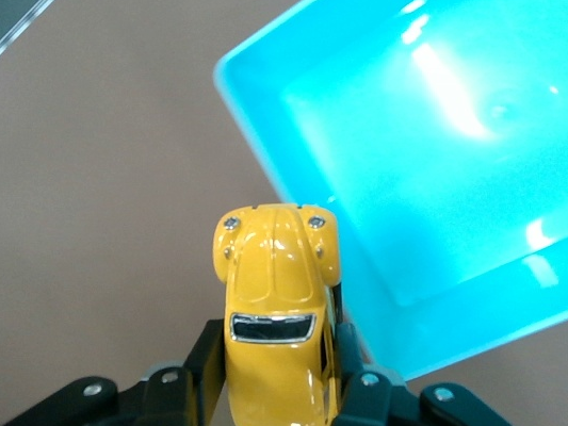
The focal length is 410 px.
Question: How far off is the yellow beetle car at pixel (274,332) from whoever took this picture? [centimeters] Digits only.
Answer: 13.9

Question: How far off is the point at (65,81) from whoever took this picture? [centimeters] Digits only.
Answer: 42.4

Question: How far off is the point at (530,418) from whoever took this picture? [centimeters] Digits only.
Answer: 34.5

